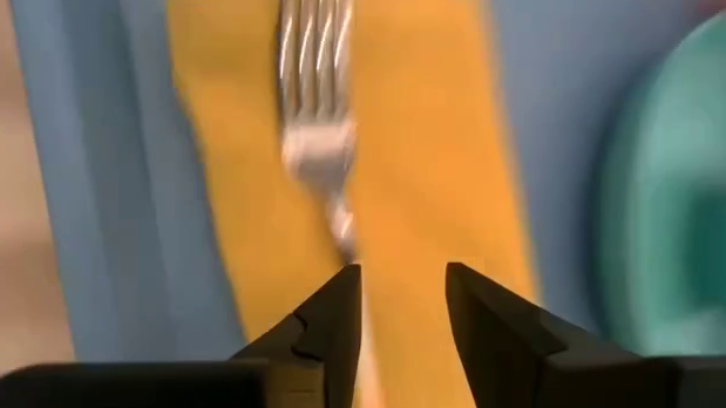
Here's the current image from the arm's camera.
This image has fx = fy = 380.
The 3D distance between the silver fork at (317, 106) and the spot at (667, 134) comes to 21.5 cm.
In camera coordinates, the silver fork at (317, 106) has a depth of 13.7 cm.
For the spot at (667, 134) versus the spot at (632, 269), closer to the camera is the spot at (632, 269).
